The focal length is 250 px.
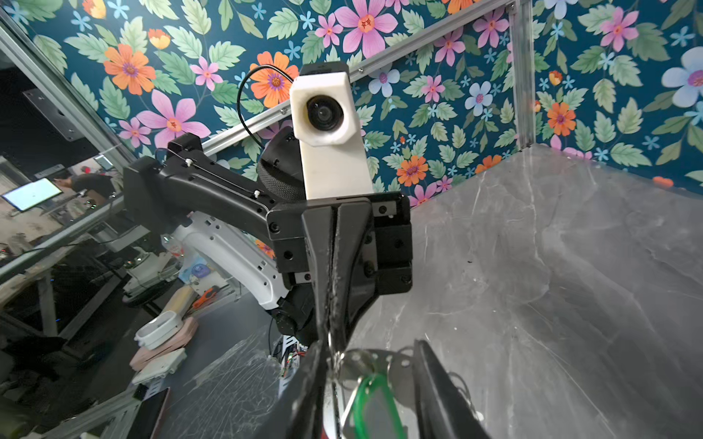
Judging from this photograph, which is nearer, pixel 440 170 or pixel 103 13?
pixel 103 13

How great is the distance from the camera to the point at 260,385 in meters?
0.50

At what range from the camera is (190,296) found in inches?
32.38

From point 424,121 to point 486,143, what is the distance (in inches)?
9.22

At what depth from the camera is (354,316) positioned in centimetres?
13.5

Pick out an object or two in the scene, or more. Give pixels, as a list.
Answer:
- green-headed metal key (375, 405)

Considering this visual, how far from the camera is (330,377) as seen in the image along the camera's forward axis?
0.10 meters

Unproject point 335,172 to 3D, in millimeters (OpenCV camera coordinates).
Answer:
(-23, -26, 172)

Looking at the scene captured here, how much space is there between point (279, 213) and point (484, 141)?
2.614ft

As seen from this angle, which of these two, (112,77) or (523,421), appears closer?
(523,421)

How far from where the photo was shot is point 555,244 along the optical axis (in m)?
0.48

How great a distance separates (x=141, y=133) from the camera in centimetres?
57.4

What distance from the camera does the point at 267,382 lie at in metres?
0.50

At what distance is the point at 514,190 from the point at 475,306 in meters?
0.34

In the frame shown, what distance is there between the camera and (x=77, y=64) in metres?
0.50

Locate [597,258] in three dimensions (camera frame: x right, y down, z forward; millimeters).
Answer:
(398, 77, 431)

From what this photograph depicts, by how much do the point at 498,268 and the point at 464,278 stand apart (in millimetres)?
67

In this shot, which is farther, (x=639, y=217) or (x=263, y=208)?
(x=639, y=217)
